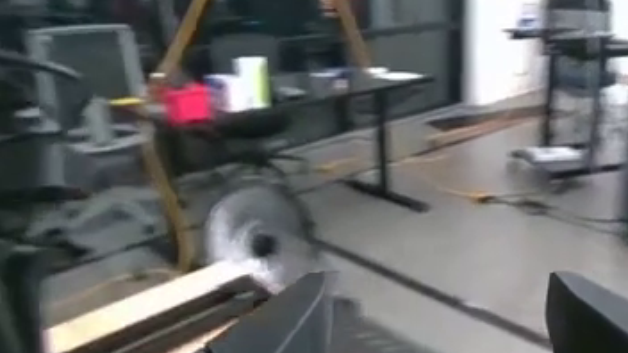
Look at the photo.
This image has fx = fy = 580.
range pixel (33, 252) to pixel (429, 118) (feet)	17.4
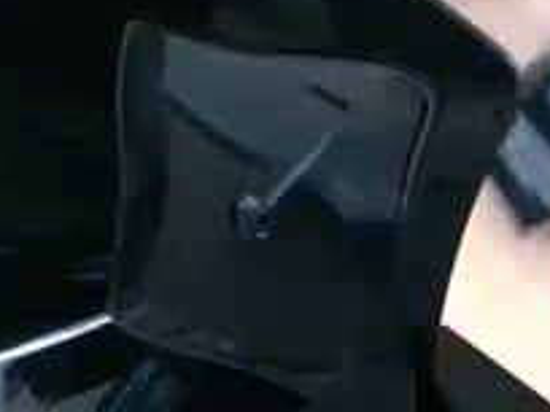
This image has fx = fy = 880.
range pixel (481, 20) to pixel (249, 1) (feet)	1.0
